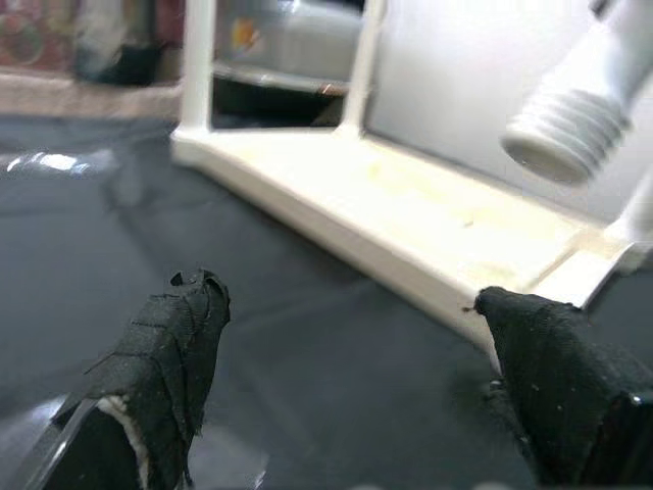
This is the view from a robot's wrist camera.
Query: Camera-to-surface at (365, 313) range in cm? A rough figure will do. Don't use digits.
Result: thirty-two centimetres
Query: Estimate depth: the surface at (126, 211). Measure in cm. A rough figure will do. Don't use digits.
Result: thirty-eight centimetres
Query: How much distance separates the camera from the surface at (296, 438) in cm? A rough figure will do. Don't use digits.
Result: twenty centimetres
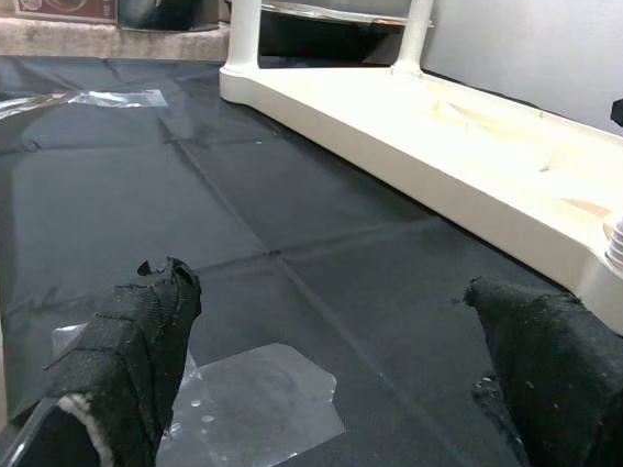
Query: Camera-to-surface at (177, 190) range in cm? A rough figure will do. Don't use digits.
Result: thirty-four centimetres
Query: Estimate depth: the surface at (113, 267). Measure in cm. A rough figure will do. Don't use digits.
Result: twenty-five centimetres
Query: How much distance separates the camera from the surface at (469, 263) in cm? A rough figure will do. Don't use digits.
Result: thirty-one centimetres
